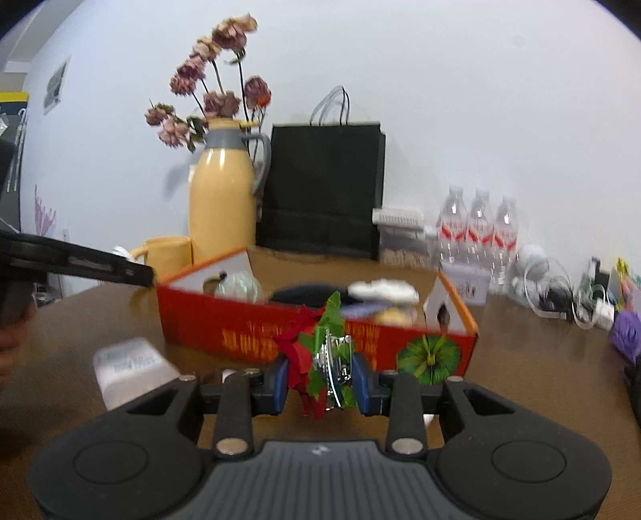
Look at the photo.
1. Compared to the red-green ornament at (x=320, y=360), how much farther from the lens is the surface at (x=567, y=235)? Measure in centimeters. Roughly is fine. Tell me briefly.
About 40 cm.
2. Find the distance between the surface at (x=203, y=393) and the camera. Measure in centimeters. Roughly is fine. Tell me briefly.
9 cm from the camera.
3. How far is the surface at (x=259, y=178) from me, looking through this camera? Measure in centimeters. Roughly is fine. Tell me briefly.
It's 52 cm away.
4. Which one is more distant from the lens: the surface at (x=434, y=218) or the surface at (x=358, y=324)? Tell me briefly.
The more distant is the surface at (x=434, y=218).
5. How far into the scene is the surface at (x=128, y=231), counting from the camera? Measure in centimeters. Roughly is fine. Tell me briefly.
The camera is 97 cm from the surface at (x=128, y=231).
6. What's the distance from my viewpoint to the surface at (x=267, y=322)? Measure in centimeters. Roughly is fine. Tell me briefly.
The surface at (x=267, y=322) sits about 27 cm away.
